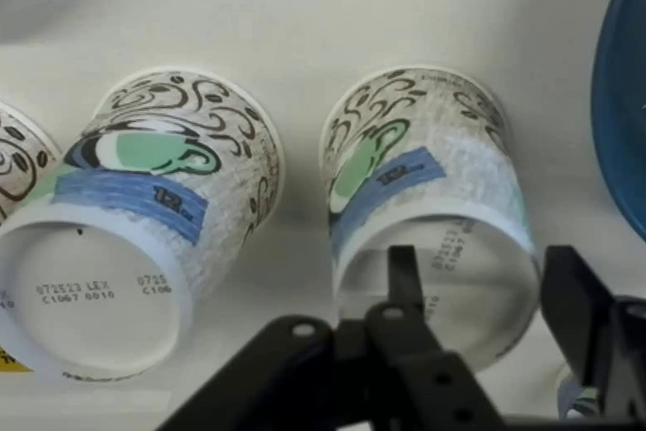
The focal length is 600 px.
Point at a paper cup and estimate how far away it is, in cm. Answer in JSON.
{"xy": [116, 247], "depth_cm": 16.9}
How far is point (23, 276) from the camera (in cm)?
17.3
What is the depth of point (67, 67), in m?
0.259
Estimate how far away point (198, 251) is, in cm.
18.7
